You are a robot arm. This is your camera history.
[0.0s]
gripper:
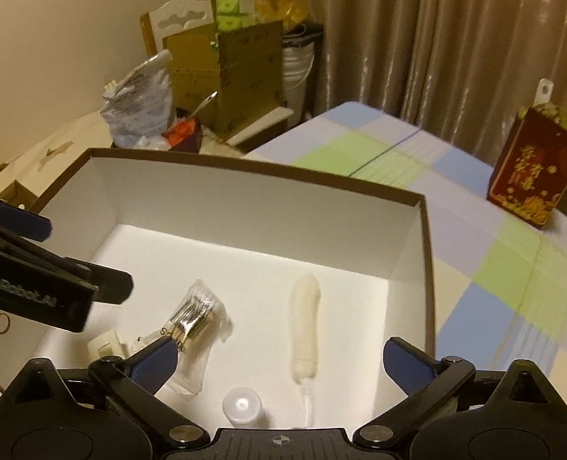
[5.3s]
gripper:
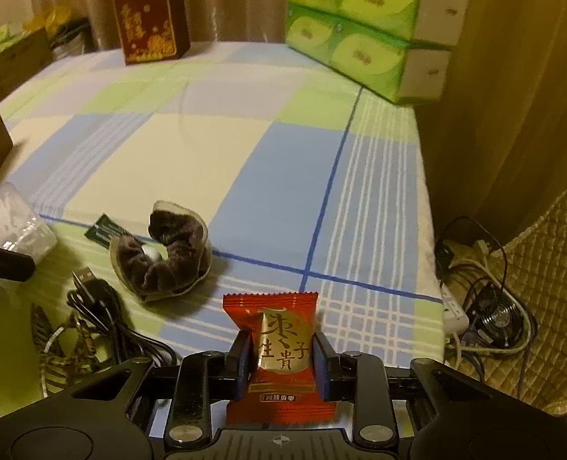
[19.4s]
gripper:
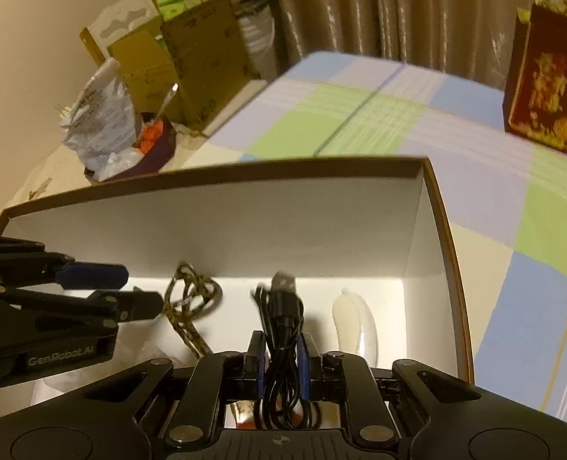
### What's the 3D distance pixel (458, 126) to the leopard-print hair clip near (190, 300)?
Approximately 33.7cm

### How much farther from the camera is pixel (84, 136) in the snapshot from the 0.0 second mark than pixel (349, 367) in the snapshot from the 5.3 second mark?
105.6cm

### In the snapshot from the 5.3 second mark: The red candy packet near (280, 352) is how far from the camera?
Approximately 11.9cm

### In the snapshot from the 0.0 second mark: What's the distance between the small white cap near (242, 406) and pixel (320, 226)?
Approximately 17.1cm

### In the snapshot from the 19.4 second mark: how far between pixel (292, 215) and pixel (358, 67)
Approximately 36.9cm

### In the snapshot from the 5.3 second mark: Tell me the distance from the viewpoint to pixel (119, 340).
Approximately 15.4cm

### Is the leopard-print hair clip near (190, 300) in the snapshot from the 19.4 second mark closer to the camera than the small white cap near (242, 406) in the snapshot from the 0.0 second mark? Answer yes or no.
No

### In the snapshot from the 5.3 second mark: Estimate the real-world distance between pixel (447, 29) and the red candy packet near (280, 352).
Approximately 39.4cm

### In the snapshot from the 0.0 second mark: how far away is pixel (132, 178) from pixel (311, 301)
Approximately 22.3cm

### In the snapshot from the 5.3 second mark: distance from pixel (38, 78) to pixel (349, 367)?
Approximately 81.8cm

